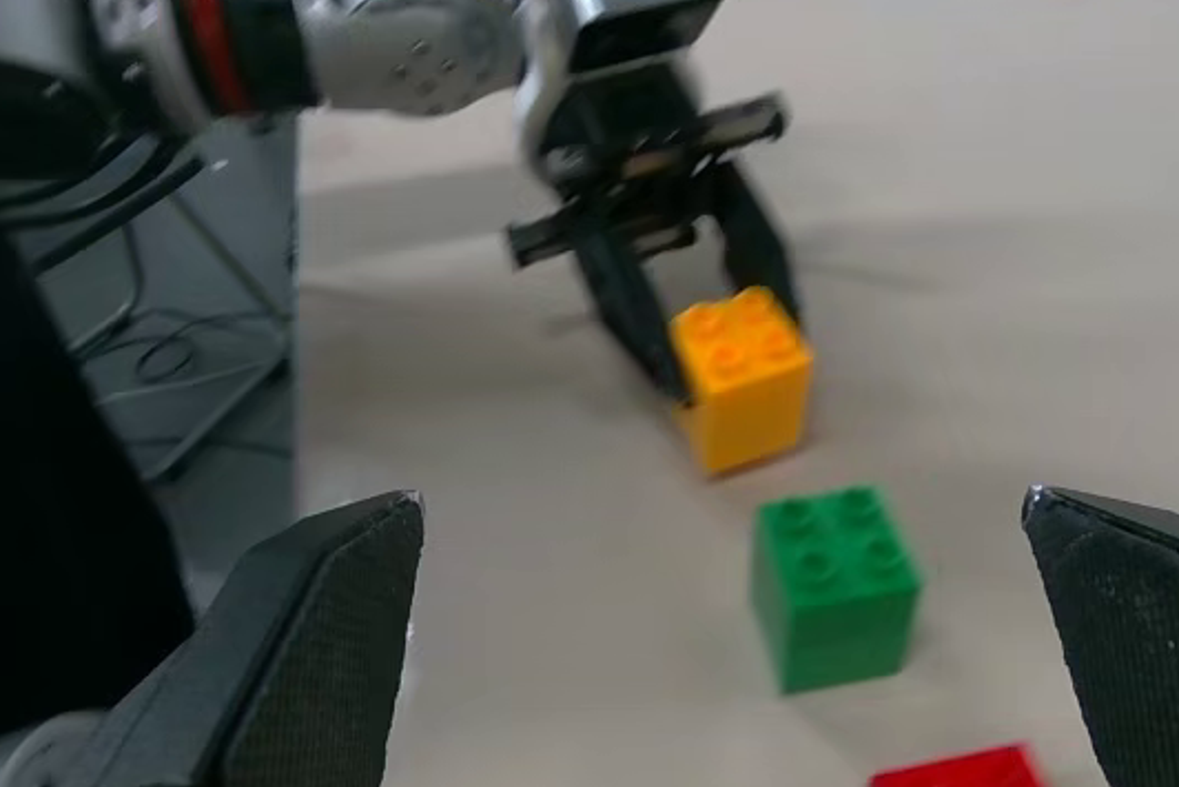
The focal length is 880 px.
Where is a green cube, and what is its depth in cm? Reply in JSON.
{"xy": [834, 566], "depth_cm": 18.4}
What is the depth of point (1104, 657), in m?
0.086
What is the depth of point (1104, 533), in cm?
8.5
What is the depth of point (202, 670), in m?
0.061
